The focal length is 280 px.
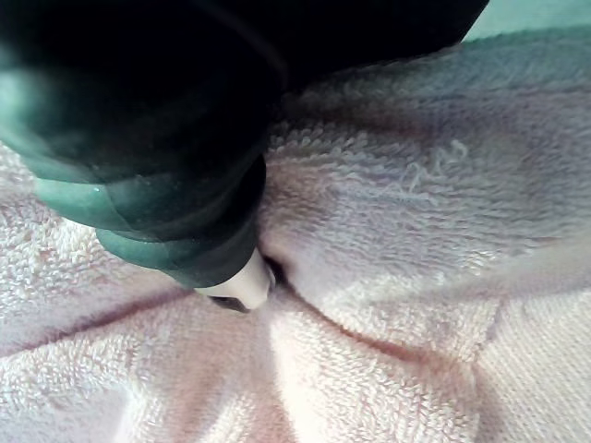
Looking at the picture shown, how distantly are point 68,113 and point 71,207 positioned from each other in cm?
2.5

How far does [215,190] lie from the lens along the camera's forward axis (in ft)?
0.204

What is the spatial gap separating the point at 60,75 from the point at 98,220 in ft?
0.099

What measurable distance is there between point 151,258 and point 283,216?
0.105 ft

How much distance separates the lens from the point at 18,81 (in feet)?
0.118

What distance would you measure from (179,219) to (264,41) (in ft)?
0.128

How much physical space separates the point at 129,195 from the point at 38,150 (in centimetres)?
1.5

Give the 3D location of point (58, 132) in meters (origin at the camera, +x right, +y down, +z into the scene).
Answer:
(-0.034, -0.015, 0.041)

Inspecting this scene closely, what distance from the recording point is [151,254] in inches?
2.52

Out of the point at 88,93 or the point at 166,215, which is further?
the point at 166,215

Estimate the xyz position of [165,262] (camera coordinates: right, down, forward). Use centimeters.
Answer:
(-2.8, 0.7, 6.4)

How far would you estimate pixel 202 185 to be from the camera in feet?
0.194

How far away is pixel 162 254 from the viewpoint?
6.4 centimetres

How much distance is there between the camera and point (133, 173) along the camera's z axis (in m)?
0.051

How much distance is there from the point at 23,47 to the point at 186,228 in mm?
39

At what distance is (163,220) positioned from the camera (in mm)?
60

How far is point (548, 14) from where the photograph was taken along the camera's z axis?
0.237 feet

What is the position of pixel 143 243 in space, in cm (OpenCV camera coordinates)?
(-3.3, 0.3, 6.4)

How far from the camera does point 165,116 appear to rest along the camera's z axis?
4.6cm
